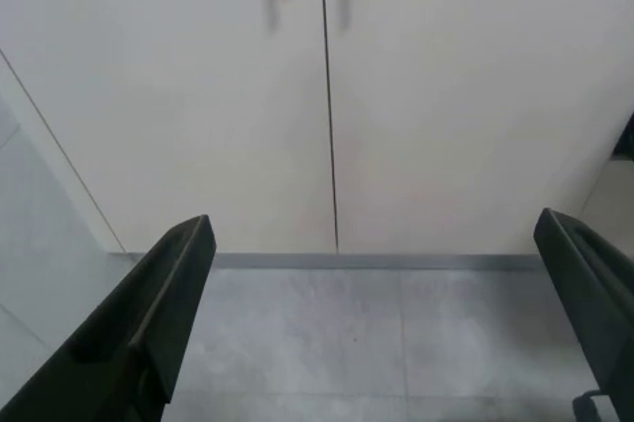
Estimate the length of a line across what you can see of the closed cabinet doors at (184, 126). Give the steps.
Actual size ≈ 41.4 cm
Endpoints: (36, 126), (329, 126)
Size in pixels = 329 - 36 = 293 px
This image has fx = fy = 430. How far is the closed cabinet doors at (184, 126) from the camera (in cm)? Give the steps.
Depth = focal length × actual size / size in pixels = 430 × 41.4 / 293 = 60.8 cm
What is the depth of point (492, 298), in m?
0.870
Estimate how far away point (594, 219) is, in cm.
72.0
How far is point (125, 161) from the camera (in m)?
0.643
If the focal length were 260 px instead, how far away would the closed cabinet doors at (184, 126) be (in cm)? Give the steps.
Depth = focal length × actual size / size in pixels = 260 × 41.4 / 293 = 36.7 cm
